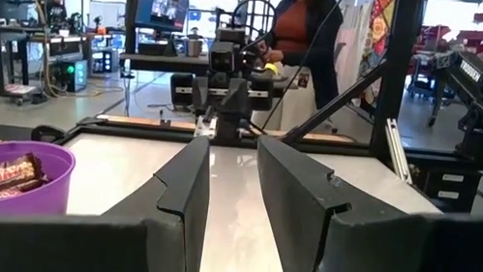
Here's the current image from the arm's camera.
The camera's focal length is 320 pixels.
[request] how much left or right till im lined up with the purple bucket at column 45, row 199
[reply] 16.3 centimeters left
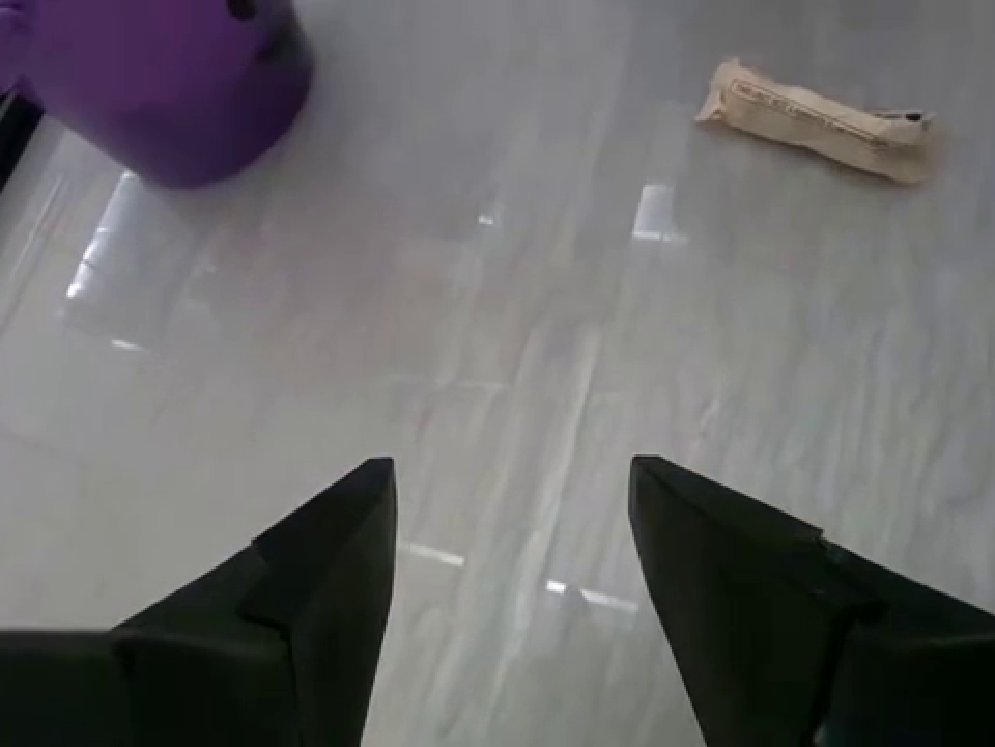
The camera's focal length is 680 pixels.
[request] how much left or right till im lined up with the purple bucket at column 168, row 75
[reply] 11.8 centimeters left
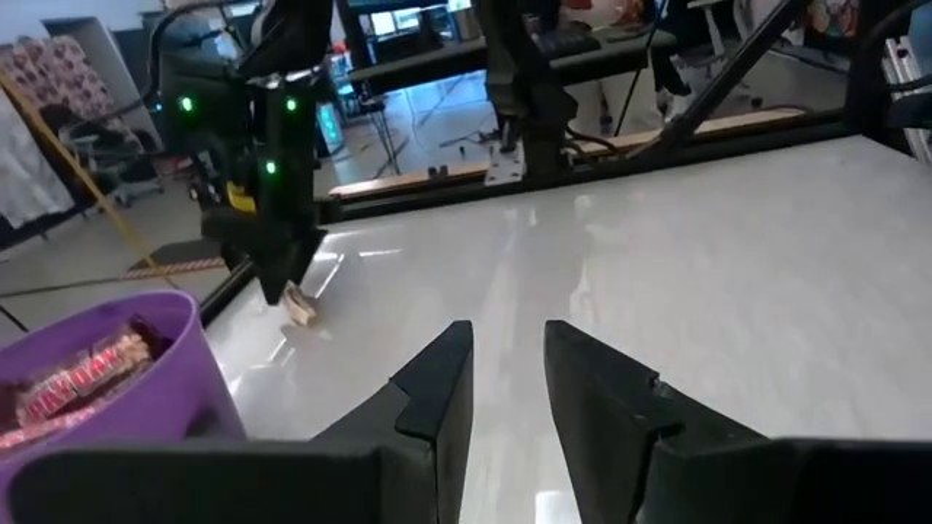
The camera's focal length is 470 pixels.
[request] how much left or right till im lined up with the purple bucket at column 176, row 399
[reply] 15.6 centimeters left
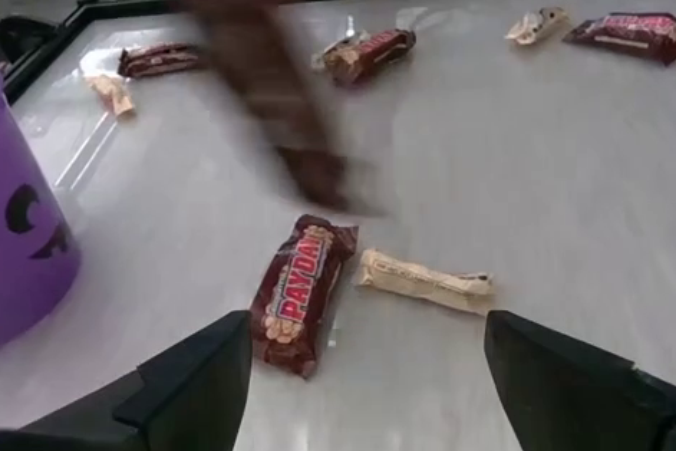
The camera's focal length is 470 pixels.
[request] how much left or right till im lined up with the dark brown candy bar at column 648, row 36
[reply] 25.0 centimeters right
